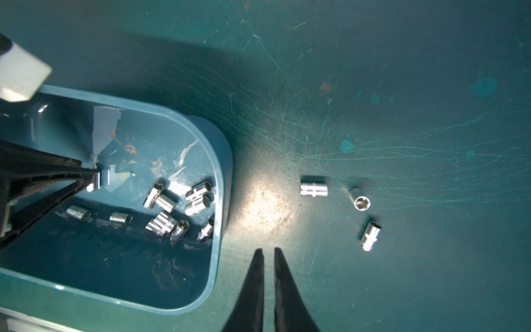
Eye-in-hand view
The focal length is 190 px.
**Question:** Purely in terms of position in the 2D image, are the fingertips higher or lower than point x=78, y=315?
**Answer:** Higher

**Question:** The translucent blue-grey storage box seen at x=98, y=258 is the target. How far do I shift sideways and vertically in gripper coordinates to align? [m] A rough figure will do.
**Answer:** 0.18 metres left; 0.08 metres down

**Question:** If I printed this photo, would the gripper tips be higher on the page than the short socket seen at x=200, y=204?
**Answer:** No

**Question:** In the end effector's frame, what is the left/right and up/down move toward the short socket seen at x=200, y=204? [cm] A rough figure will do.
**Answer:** 7 centimetres left; 4 centimetres down

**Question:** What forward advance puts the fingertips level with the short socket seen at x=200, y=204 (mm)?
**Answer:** Approximately 91 millimetres

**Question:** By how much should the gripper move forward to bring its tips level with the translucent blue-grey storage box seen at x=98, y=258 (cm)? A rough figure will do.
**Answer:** Approximately 7 centimetres

